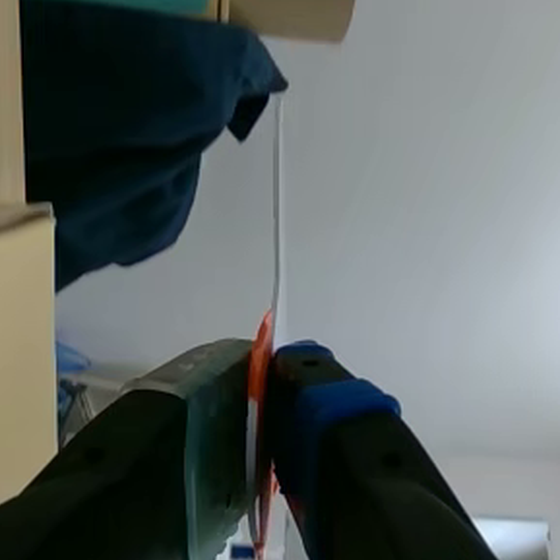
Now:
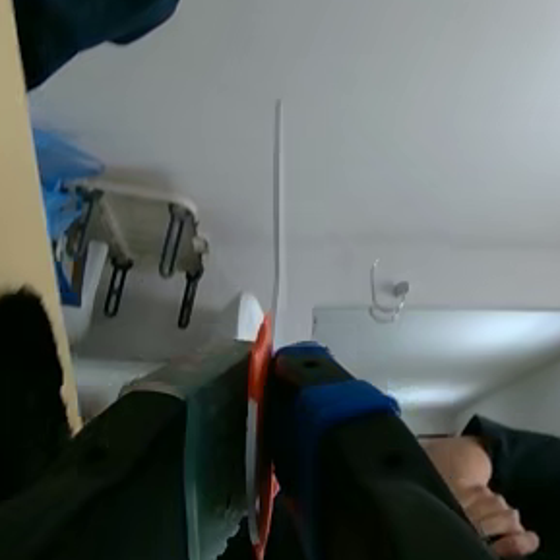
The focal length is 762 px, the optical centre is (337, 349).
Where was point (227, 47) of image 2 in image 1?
[219, 262]
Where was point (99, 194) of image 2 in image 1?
[82, 389]
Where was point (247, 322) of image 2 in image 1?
hidden
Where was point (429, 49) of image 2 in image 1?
[406, 272]
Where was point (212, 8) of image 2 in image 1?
[207, 228]
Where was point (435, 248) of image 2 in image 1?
hidden
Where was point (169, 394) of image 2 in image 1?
on the gripper
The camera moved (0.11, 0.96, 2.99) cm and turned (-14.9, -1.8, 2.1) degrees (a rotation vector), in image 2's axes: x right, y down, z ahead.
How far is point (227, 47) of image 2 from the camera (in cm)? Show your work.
In image 1: (219, 262)
Lens distortion: small
Without the rotation = (219, 262) rotated by (14.9, 1.8, -2.1) degrees = (229, 56)
Parallax in y = 56 - 47 = 9 px, too small to triangulate
Depth: about 154.8 cm
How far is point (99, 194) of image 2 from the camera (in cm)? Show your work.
In image 1: (82, 389)
Lens distortion: small
Without the rotation = (82, 389) rotated by (14.9, 1.8, -2.1) degrees = (102, 198)
Parallax in y = 198 - 194 = 4 px, too small to triangulate
Depth: about 205.9 cm
